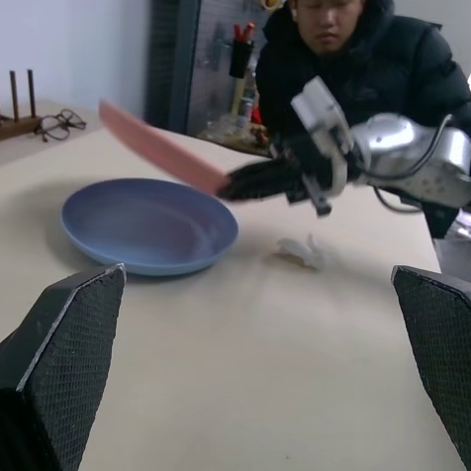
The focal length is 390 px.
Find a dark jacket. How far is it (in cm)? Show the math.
Location: (395, 66)
Edge pixels: (258, 65), (462, 73)
Apparent size = sqrt((462 - 258)^2 + (73 - 65)^2) = 204 px
Actual size ≈ 46.2 cm
Distance = focal length * actual size / apparent size = 390 * 46.2 / 204 = 88.3 cm
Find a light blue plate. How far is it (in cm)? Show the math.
Location: (161, 228)
Edge pixels: (64, 227), (237, 227)
Apparent size = 237 - 64 = 173 px
Actual size ≈ 18.0 cm
Distance = focal length * actual size / apparent size = 390 * 18.0 / 173 = 40.6 cm
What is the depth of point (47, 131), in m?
0.667
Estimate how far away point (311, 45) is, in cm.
84.3
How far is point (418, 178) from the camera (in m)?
0.371
